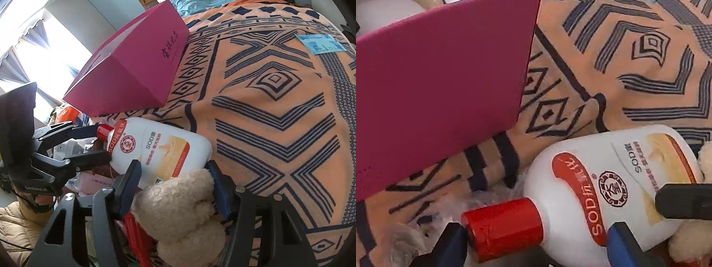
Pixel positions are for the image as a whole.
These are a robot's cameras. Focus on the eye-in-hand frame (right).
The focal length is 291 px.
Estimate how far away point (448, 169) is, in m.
0.176
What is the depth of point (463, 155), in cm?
18.2
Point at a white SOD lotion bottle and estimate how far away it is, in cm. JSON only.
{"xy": [611, 185], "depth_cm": 13.6}
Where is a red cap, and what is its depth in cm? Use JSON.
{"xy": [500, 230], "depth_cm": 11.5}
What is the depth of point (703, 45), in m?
0.284
